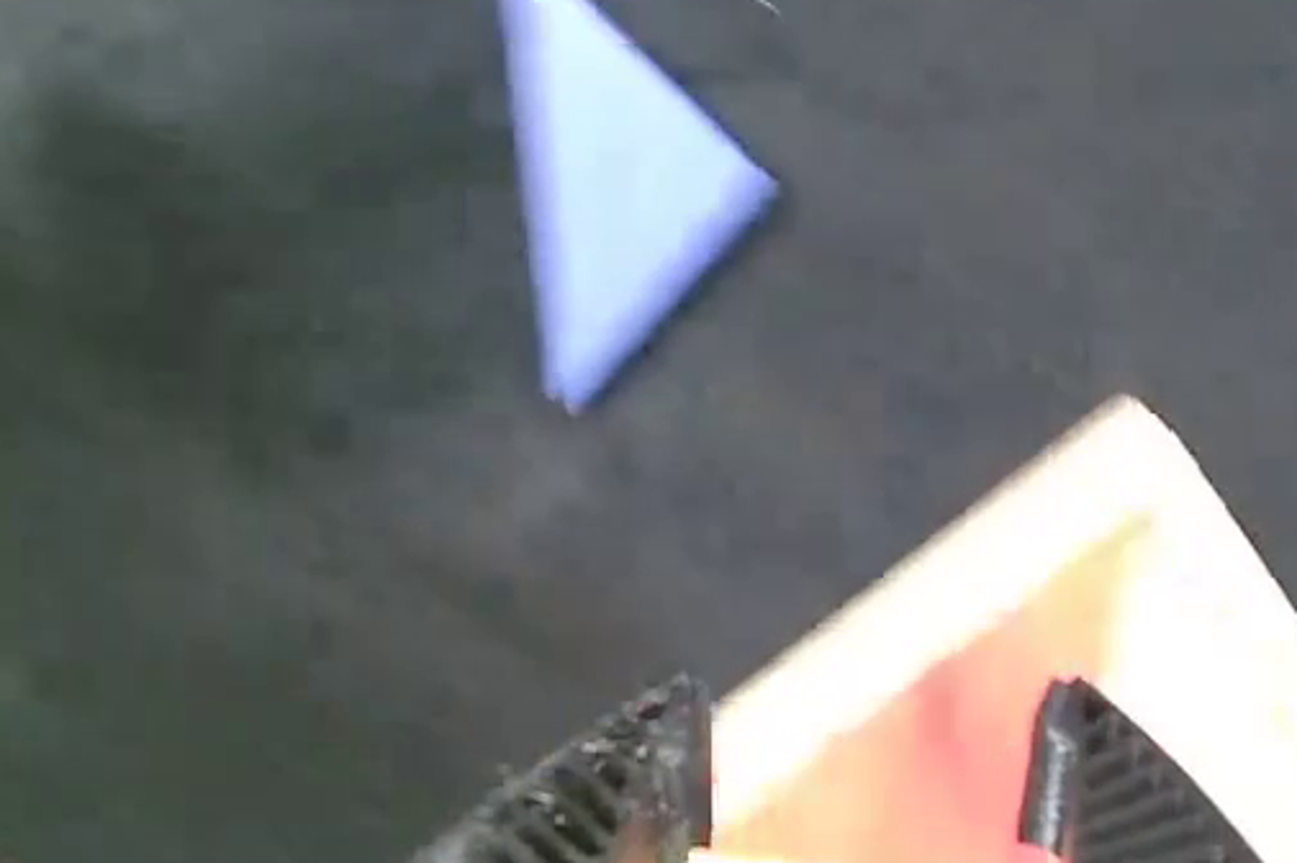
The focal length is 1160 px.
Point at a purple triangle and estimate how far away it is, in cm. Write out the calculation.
Pixel: (609, 178)
Opposite edges: (523, 189), (752, 161)
Size in pixels = √((752 - 523)² + (189 - 161)²) = 231 px
Actual size ≈ 3.7 cm
Depth = focal length · actual size / size in pixels = 1160 · 3.7 / 231 = 18.6 cm
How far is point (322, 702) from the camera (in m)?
0.200
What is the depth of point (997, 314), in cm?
19.5
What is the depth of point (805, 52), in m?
0.186
